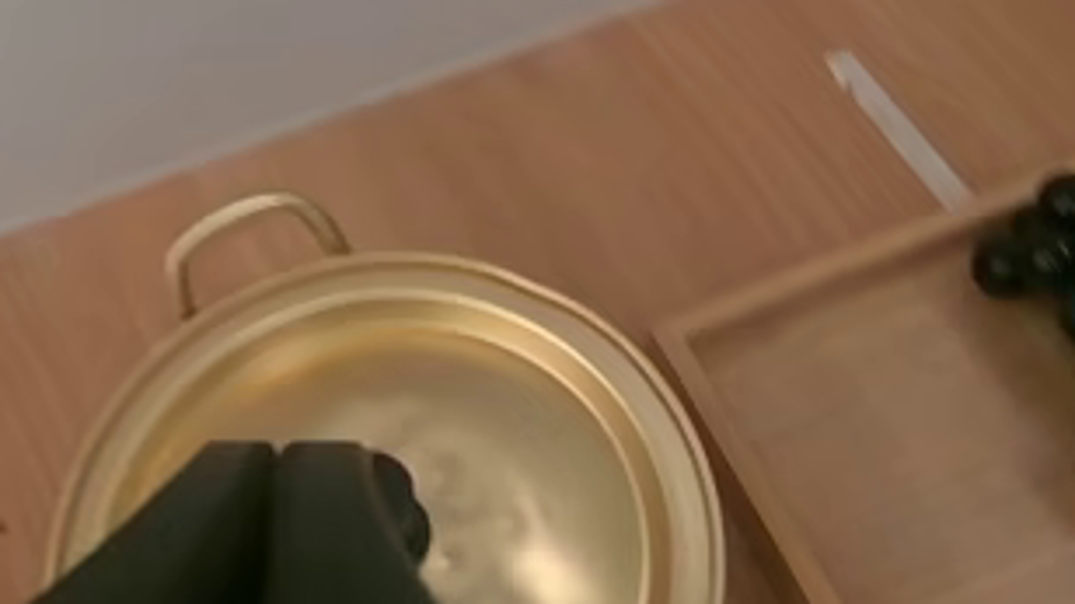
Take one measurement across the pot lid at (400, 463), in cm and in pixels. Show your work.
Real span ~ 16.6 cm
Edge pixels: (134, 374), (723, 572)
Apparent span = sqrt((723 - 134)**2 + (572 - 374)**2) = 621 px
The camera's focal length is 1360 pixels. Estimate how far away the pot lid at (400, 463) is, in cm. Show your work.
Depth = focal length * real span / apparent span = 1360 * 16.6 / 621 = 36.4 cm
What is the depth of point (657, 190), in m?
0.497
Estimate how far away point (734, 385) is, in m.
0.435
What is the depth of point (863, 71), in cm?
52.3
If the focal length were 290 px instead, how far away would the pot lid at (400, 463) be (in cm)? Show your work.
Depth = focal length * real span / apparent span = 290 * 16.6 / 621 = 7.8 cm
